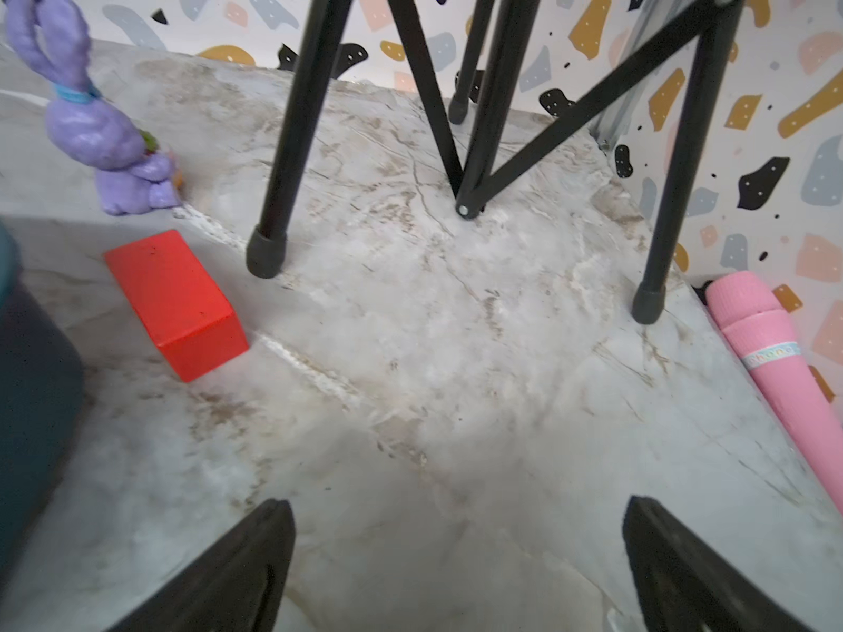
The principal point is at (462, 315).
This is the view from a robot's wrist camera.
**Question:** Please state where the purple rabbit is relative to the camera as three numbers (x, y, z) in cm, using axes x right, y up, z backward.
**Answer:** (-17.3, 8.0, -16.5)

